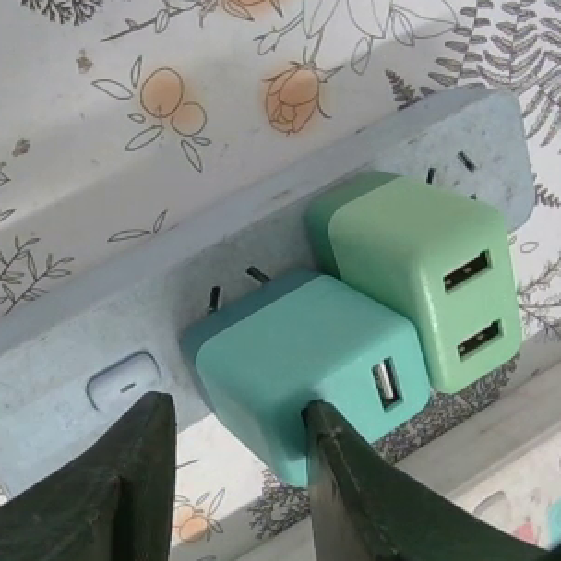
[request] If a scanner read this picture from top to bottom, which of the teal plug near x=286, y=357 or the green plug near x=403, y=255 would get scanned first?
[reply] the green plug
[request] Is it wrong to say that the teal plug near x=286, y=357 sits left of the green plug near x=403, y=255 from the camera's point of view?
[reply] no
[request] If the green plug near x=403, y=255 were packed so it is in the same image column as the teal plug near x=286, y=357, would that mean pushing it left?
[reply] yes
